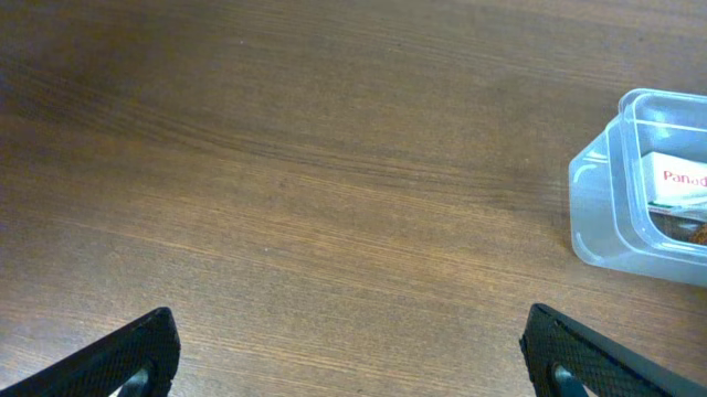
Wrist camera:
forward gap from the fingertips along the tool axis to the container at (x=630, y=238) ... 15.1cm
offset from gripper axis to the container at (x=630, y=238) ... Right by 20.3cm; down by 6.9cm
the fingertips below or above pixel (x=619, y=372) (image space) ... Above
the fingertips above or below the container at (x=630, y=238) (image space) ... Below
